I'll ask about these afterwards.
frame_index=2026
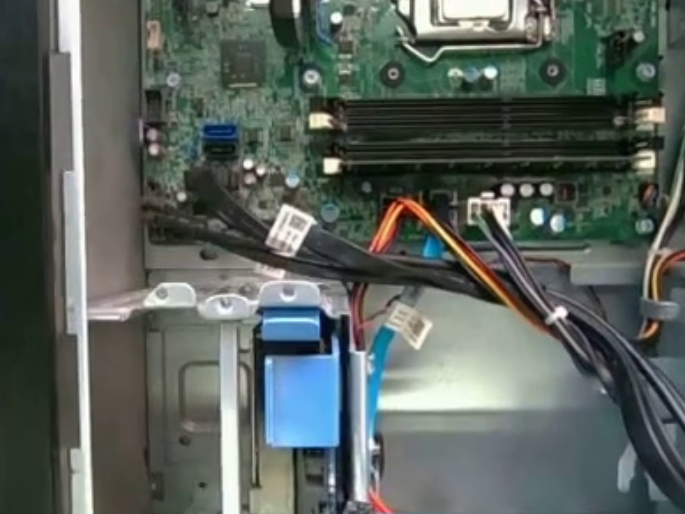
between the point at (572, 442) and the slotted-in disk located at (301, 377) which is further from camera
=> point at (572, 442)
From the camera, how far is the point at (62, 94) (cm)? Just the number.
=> 18.4
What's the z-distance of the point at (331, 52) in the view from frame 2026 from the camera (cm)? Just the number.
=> 33.7
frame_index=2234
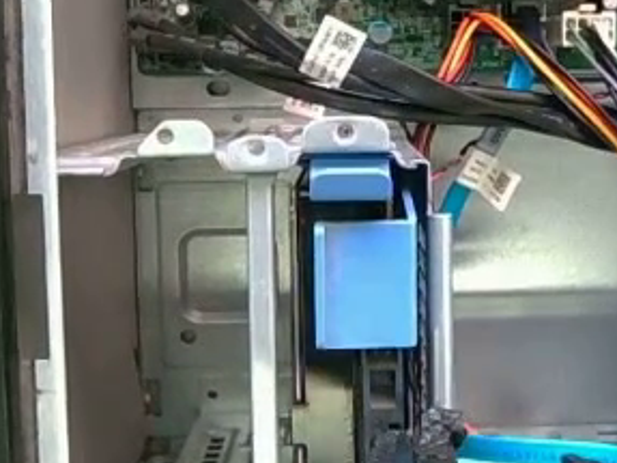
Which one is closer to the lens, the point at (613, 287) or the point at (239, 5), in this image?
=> point at (239, 5)
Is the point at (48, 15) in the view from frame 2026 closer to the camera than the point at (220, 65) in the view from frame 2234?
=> Yes.
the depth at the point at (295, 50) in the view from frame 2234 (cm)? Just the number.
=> 24.4
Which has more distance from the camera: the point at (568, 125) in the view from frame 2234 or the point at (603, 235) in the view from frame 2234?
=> point at (603, 235) in the view from frame 2234
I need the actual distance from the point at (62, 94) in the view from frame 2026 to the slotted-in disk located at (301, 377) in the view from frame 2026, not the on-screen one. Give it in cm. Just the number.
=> 10.2
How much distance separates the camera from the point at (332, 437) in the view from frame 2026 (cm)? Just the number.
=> 20.0
